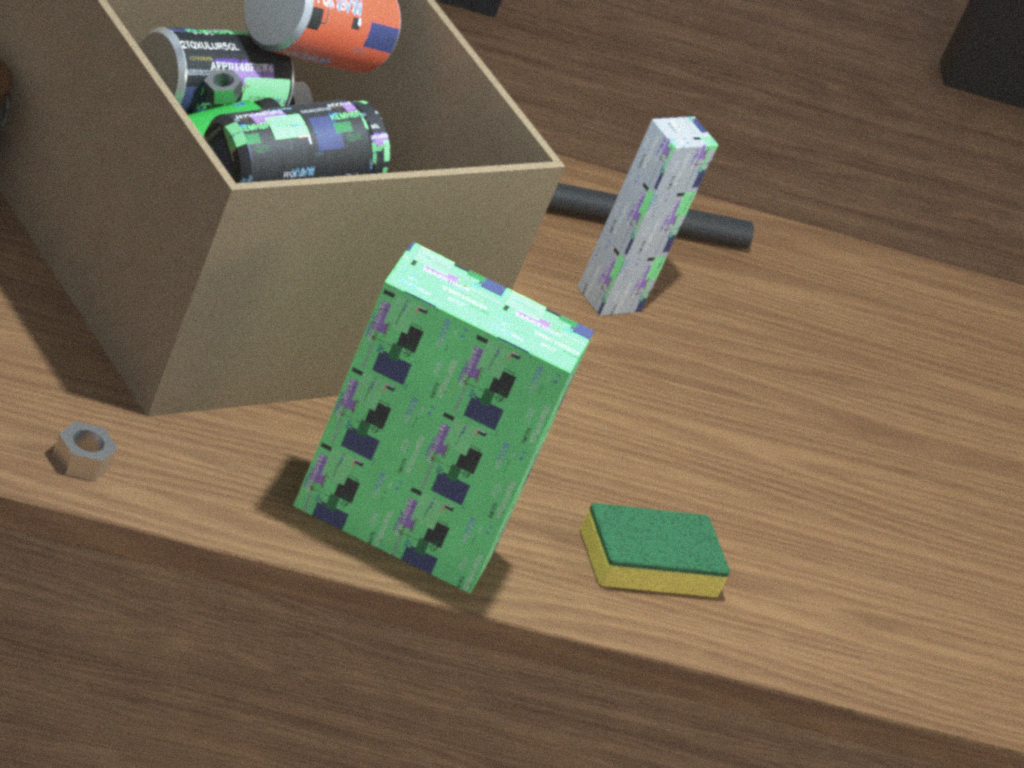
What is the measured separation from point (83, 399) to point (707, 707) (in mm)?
1607

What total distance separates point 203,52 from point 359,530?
40.5 centimetres

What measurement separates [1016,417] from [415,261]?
0.733 m

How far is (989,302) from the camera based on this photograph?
346.1 centimetres

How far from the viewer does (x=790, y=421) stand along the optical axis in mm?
3214

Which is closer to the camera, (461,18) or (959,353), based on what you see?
(959,353)

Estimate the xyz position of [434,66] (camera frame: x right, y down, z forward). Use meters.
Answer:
(-0.062, -0.253, 3.098)

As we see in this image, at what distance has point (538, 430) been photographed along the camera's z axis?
2.807 meters

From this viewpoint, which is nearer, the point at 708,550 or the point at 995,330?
the point at 708,550

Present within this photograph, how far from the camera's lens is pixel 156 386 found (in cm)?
291.7

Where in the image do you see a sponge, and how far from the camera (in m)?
[654, 550], 2.970 m

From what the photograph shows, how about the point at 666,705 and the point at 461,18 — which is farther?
the point at 461,18

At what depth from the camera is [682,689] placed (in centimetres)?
293.2

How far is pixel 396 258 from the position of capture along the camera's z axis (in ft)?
9.688

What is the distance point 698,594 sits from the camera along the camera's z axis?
2.989 m

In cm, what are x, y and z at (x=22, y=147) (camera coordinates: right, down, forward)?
(-38.4, -18.6, 305.3)

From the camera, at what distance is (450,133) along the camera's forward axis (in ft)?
10.132

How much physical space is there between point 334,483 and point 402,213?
211 millimetres
